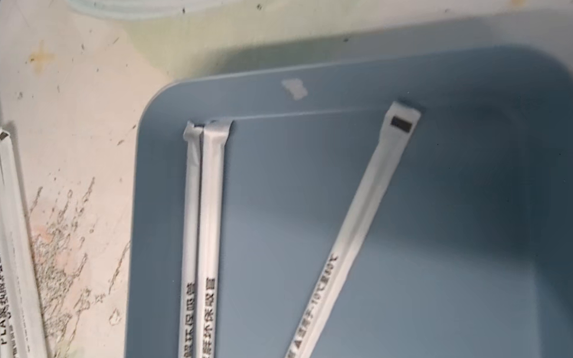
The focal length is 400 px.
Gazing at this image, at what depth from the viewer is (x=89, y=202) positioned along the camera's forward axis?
24.6 centimetres

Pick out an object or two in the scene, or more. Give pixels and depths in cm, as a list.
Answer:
- storage box [458,341]: 19.4 cm

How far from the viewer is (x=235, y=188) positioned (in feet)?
0.726

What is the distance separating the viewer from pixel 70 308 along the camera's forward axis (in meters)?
0.242

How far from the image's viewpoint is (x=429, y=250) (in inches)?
7.84

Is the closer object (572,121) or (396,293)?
(572,121)

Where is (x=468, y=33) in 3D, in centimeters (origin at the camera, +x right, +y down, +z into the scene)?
(8.6, -6.7, 20.5)

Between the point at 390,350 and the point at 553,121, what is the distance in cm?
11.6

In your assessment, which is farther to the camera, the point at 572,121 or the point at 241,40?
the point at 241,40

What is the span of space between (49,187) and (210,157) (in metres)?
0.124

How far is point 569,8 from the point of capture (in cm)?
19.7

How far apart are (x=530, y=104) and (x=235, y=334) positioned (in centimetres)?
17.2

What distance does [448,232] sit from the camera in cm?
19.8

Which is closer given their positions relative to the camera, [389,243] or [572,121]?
[572,121]

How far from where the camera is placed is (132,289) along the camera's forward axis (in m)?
0.187

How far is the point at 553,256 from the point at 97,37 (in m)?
0.279

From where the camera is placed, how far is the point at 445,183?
7.88 inches

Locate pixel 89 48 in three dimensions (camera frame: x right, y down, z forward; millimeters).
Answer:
(-139, -86, 257)
